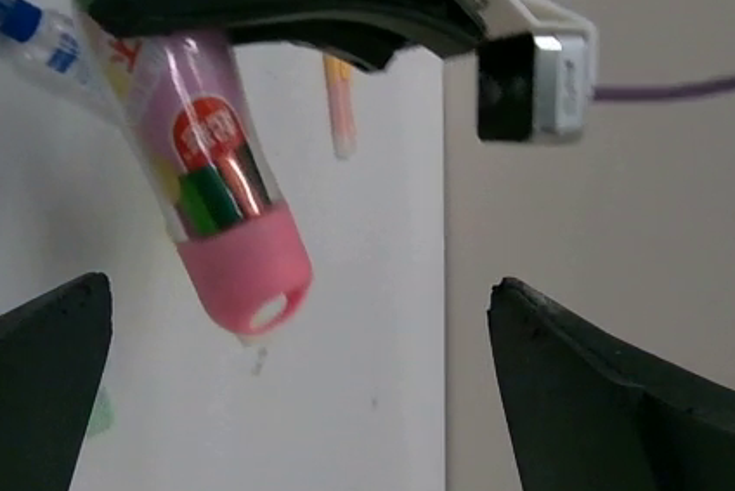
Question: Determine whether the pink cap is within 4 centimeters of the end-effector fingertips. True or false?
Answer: false

